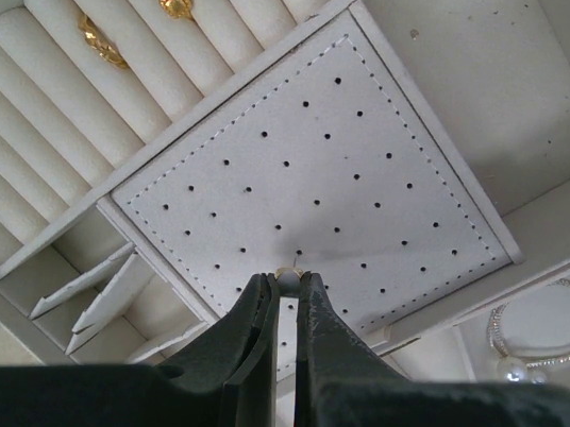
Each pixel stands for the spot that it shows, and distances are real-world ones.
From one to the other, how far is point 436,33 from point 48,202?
153 mm

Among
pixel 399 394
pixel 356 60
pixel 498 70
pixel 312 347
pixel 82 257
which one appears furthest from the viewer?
pixel 82 257

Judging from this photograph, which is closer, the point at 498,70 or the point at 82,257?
the point at 498,70

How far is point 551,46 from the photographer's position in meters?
0.148

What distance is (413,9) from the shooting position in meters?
0.151

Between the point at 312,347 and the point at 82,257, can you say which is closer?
the point at 312,347

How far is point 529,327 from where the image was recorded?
234 mm

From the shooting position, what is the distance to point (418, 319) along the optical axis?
15.9cm

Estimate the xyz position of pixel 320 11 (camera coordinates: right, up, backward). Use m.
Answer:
(0.010, 0.056, -0.126)

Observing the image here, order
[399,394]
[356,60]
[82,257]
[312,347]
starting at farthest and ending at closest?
[82,257], [356,60], [312,347], [399,394]

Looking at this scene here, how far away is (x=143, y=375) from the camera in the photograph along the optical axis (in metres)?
0.034

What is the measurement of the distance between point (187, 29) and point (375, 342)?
12.2 cm

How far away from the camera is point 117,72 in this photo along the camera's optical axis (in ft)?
0.502

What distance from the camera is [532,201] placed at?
0.170 m

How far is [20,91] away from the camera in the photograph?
159mm

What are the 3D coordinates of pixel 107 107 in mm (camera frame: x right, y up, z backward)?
(-60, 36, -158)

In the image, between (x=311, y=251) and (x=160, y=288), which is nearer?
(x=311, y=251)

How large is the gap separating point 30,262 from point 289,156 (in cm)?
12.5

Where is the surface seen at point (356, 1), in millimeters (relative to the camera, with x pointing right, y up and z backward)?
(20, 59, -124)

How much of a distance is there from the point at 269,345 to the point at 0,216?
0.461 ft

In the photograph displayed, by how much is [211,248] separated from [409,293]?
0.237 ft

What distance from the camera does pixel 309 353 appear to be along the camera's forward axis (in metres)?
0.082

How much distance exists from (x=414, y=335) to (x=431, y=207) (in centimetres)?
4.5
